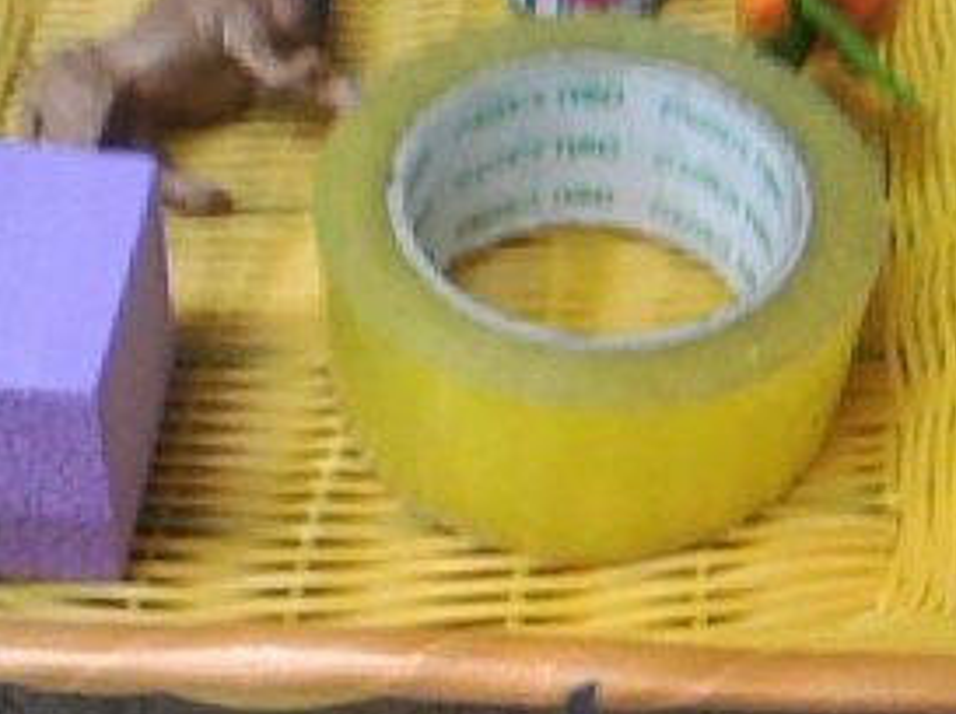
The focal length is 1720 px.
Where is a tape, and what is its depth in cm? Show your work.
Position in the image: (548, 442)
Opposite edges: (331, 321), (880, 252)
Size in pixels = sqrt((880 - 331)^2 + (321 - 252)^2) = 553 px
Actual size: about 10.5 cm
Distance from the camera = focal length * actual size / size in pixels = 1720 * 10.5 / 553 = 32.7 cm
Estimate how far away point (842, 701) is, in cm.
26.4
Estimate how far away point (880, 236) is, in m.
0.33
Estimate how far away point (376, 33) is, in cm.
44.1
